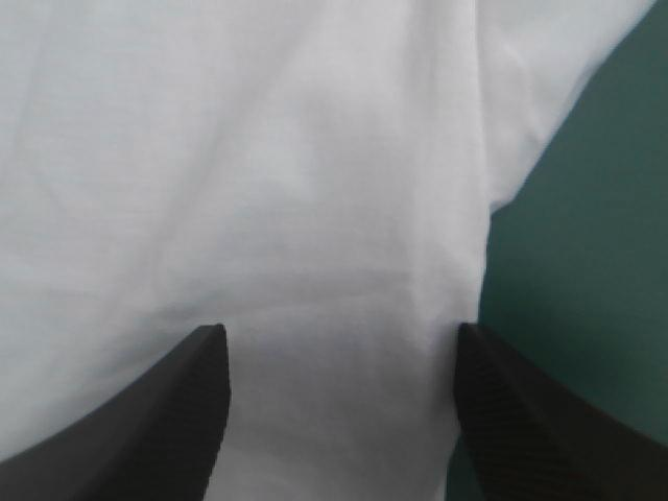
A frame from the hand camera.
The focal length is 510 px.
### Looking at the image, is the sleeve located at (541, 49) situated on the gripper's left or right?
right

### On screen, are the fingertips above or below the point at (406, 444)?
above

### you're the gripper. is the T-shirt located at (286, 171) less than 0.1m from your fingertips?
yep

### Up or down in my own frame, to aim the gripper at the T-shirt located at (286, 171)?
up

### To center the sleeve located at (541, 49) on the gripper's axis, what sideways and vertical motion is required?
right 49mm, up 69mm

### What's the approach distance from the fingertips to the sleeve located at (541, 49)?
31mm

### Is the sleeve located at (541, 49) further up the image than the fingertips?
yep

